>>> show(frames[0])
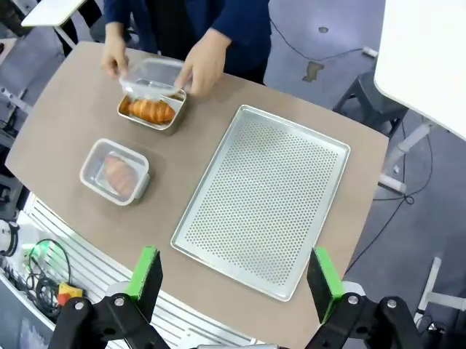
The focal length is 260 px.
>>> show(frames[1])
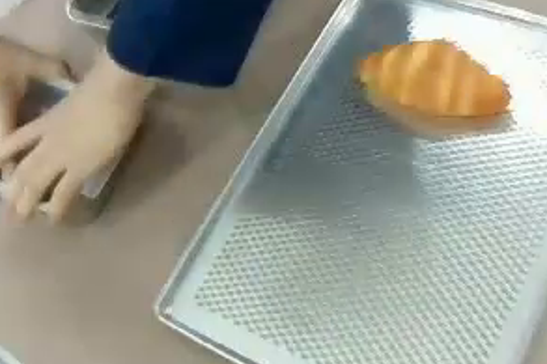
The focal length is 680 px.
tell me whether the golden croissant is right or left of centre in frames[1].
Right
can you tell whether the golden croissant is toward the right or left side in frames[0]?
Left
